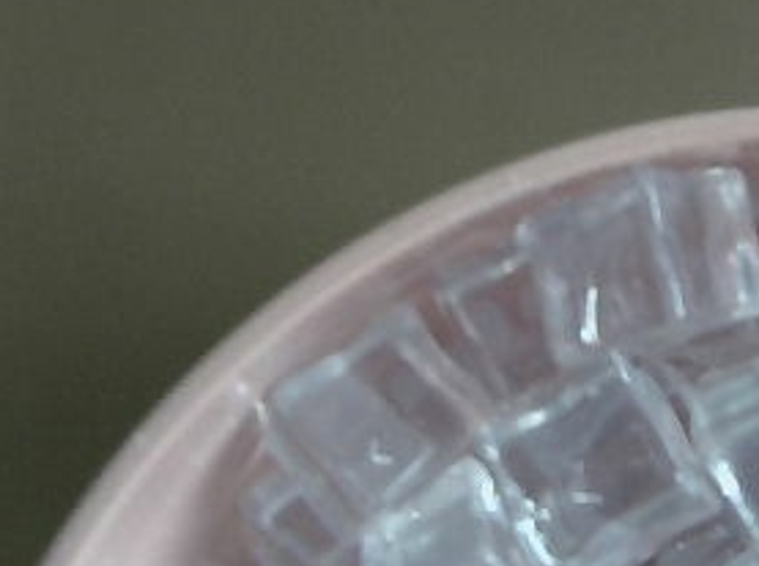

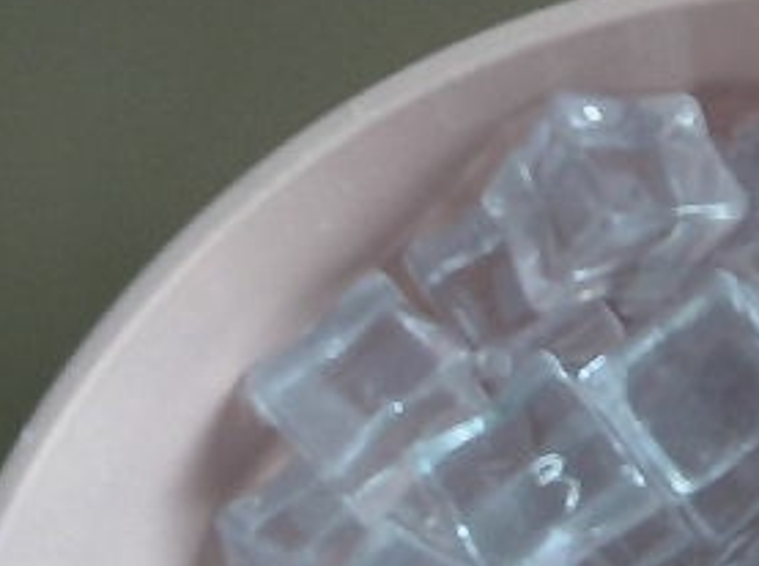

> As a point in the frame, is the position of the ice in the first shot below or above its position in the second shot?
below
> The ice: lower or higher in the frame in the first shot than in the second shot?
lower
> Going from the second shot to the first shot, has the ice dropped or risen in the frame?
dropped
